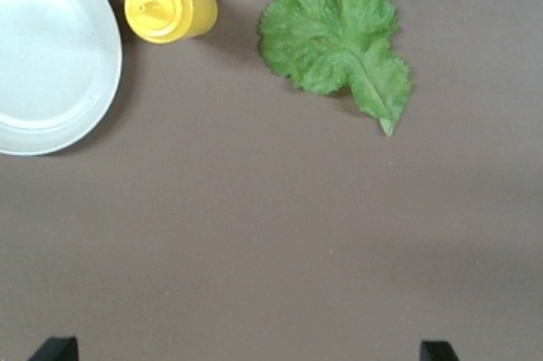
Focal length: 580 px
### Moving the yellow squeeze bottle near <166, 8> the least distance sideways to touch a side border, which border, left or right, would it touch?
left

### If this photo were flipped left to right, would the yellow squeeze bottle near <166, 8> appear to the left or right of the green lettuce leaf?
right

